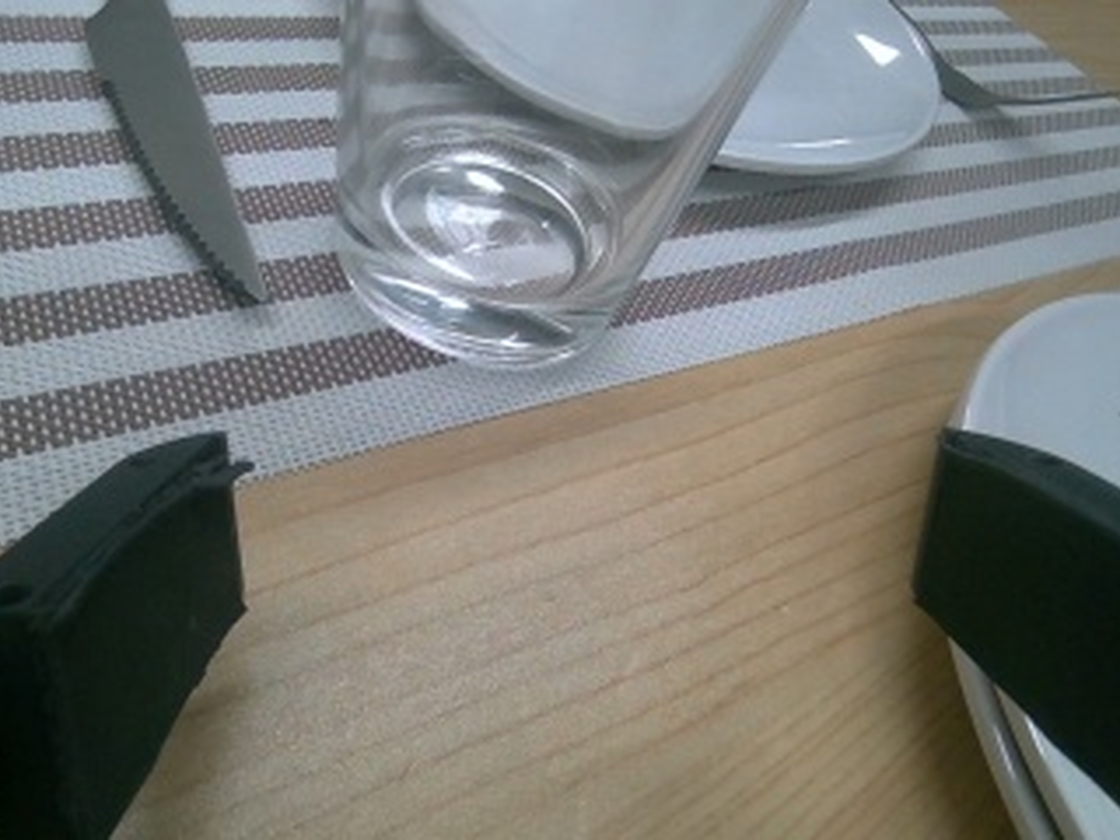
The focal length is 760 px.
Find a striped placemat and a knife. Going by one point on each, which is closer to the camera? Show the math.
Striped placemat: pixel (54, 341), depth ≈ 13.0 cm
Knife: pixel (134, 43), depth ≈ 17.6 cm
Depths: 13.0 < 17.6
Answer: striped placemat
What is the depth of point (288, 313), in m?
0.15
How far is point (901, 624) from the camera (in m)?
0.14
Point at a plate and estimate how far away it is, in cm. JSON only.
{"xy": [1104, 383], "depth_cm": 17.3}
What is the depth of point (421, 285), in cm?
14.5
